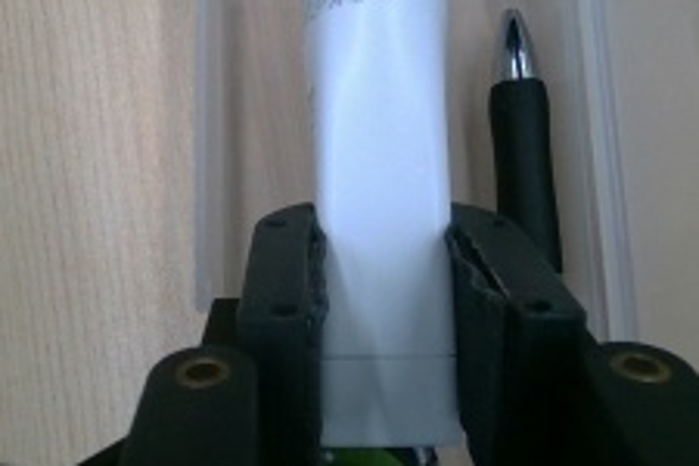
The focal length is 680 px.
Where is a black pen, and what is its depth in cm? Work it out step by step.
Pixel: (517, 100)
Edges: (495, 144), (548, 139)
Apparent span = √((548 − 495)² + (144 − 139)²) = 53 px
Actual span ≈ 1.1 cm
Distance from the camera = focal length × actual span / apparent span = 680 × 1.1 / 53 = 14.1 cm
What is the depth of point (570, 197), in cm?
14.2
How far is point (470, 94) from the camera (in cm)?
14.5
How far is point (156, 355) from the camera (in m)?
0.135
